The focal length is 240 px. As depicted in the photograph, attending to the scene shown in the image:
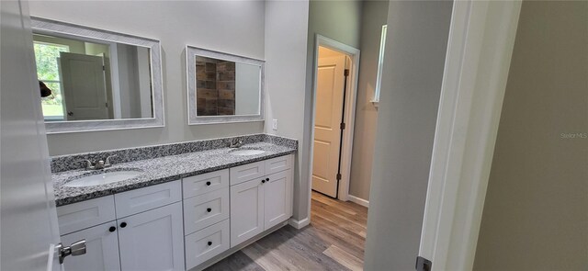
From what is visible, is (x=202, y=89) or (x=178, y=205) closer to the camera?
(x=178, y=205)

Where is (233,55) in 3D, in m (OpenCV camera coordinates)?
(-0.60, -0.79, 2.40)

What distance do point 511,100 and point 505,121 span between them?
0.05 meters

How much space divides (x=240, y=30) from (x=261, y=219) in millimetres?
1846

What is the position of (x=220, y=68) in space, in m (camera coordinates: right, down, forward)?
(-0.71, -0.65, 2.35)

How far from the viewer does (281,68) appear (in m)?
2.54

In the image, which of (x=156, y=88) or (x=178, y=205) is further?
(x=156, y=88)

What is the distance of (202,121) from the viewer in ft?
7.47

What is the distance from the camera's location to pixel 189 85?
2.14 m

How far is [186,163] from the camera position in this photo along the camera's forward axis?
1.83m

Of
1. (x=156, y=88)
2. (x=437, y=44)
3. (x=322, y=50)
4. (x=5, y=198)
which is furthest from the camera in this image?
(x=322, y=50)

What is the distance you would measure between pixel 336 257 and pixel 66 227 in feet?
6.14

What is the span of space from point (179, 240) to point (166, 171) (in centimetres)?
49

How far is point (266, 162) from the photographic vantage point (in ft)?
7.19

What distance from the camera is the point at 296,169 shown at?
253 centimetres

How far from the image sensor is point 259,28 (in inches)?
102

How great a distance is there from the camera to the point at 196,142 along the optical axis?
223 centimetres

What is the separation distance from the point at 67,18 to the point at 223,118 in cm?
129

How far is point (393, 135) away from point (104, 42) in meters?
1.97

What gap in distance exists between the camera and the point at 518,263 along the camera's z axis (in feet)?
2.00

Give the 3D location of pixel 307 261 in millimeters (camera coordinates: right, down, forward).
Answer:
(113, 1069, 2061)

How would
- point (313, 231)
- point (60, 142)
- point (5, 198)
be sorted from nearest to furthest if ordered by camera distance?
point (5, 198) → point (60, 142) → point (313, 231)
